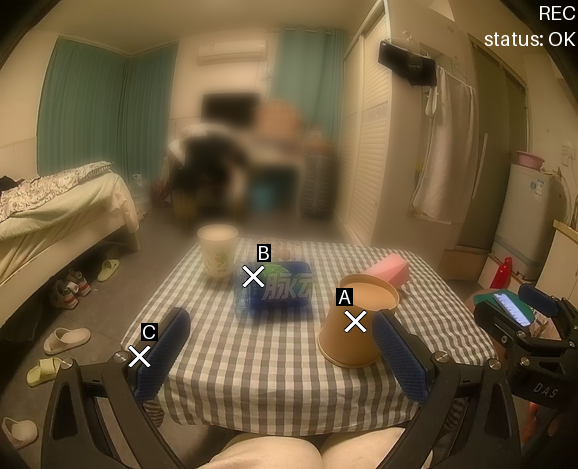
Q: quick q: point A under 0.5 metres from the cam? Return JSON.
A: {"estimate": true}
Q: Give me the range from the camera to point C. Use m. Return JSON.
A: {"estimate_m": 0.065}
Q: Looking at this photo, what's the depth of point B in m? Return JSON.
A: {"estimate_m": 0.289}
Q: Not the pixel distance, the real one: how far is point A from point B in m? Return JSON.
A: {"estimate_m": 0.141}
